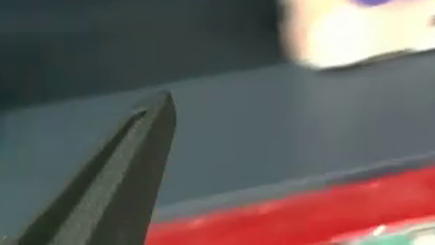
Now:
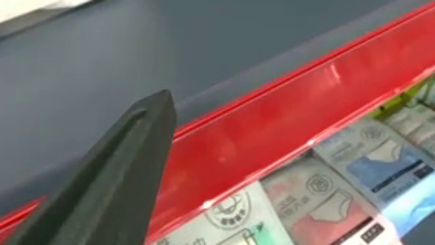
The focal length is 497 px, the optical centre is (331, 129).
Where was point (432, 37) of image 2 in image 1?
out of view
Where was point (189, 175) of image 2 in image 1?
out of view
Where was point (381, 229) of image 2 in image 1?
out of view
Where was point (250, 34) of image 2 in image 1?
out of view
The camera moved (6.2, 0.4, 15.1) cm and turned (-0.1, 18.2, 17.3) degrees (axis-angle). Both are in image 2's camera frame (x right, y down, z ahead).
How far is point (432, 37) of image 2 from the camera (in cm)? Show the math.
Match in image 1: out of view, so can't triangulate
Estimated depth ~ 29.9 cm
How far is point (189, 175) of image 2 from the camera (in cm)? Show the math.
Match in image 1: out of view, so can't triangulate
Estimated depth ~ 22.2 cm
